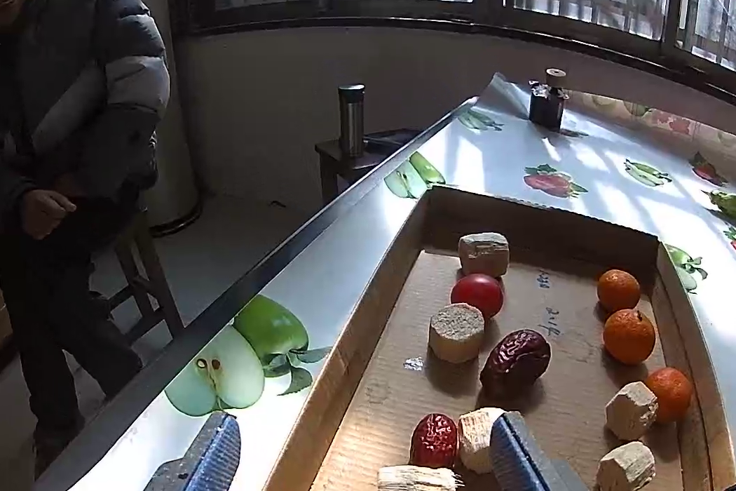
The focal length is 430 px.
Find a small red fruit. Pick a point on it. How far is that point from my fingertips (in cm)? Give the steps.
Where the fingertips would meet: at (365, 415), depth ≈ 13.1 cm
Small red fruit: at (436, 433), depth ≈ 18.6 cm
Forward = object depth - fingertip depth = 18.6 - 13.1 = 5.5 cm
Right of the fingertips ≈ 3.1 cm
Down from the fingertips ≈ 2.3 cm
Straight-line distance = √(forward² + right² + down²) = √(5.5² + 3.1² + 2.3²) = 6.7 cm
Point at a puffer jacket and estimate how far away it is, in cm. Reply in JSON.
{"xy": [70, 91], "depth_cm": 62.8}
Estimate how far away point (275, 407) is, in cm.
21.8
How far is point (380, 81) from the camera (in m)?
1.35
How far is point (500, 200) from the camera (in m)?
0.32
